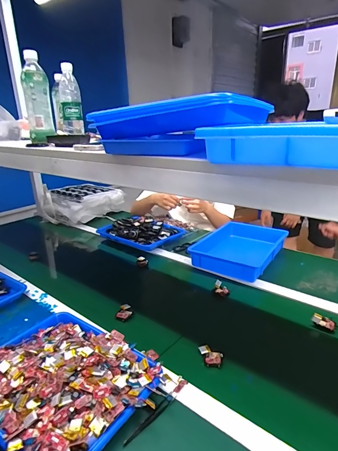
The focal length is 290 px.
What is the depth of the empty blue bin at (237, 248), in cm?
107.4
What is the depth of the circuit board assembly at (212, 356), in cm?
61.3
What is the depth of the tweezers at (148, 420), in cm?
49.2
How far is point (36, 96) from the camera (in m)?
0.71
